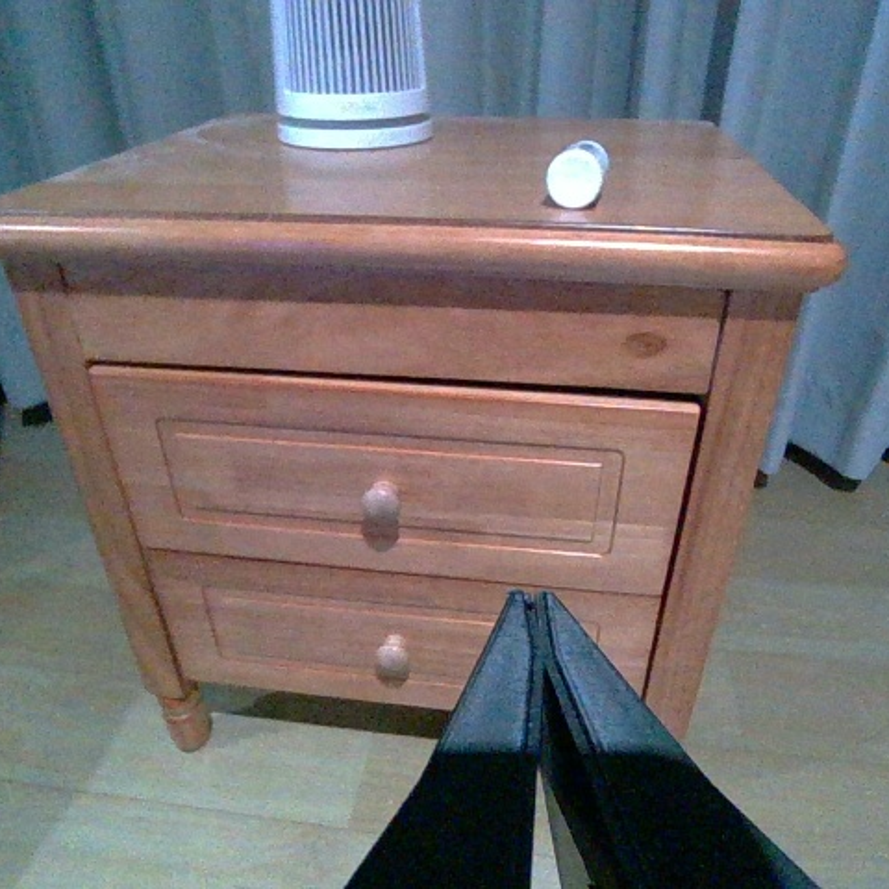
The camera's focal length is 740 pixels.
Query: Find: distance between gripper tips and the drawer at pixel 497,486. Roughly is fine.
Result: 15 in
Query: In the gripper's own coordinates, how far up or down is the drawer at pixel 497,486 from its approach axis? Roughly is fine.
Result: down by 7 in
